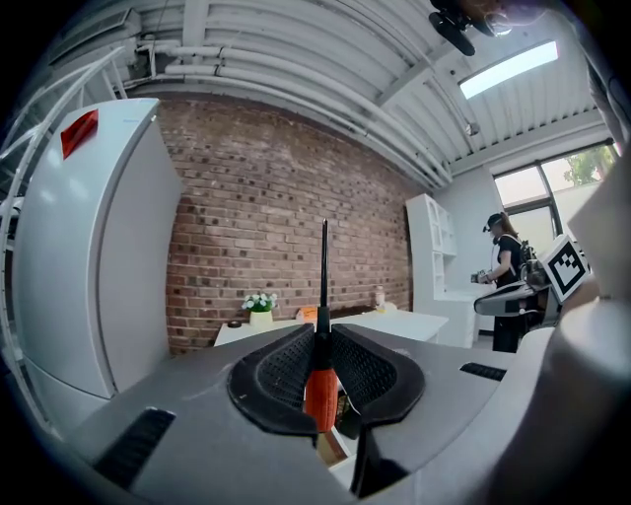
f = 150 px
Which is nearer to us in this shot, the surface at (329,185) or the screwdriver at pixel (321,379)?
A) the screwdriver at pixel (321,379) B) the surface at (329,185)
A
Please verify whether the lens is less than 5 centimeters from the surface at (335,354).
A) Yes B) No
B
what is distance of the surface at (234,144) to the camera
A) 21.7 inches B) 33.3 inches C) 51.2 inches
B
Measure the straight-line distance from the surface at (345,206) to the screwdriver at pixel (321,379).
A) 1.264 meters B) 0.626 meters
A
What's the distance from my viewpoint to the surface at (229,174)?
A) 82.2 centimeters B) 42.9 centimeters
A
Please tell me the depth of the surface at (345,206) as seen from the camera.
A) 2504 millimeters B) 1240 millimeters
B
